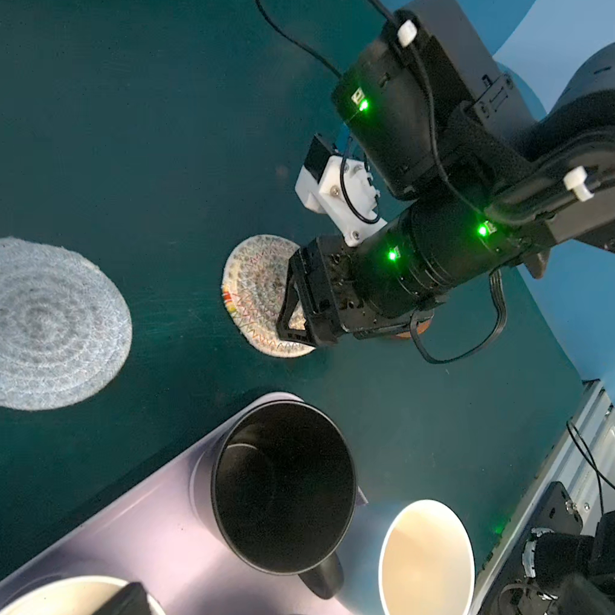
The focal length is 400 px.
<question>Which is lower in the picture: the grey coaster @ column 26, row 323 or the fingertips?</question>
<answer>the fingertips</answer>
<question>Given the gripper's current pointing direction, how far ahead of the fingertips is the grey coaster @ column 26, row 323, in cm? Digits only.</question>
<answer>18.0</answer>
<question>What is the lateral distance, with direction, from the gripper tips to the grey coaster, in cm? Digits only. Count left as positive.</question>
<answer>+20.3</answer>
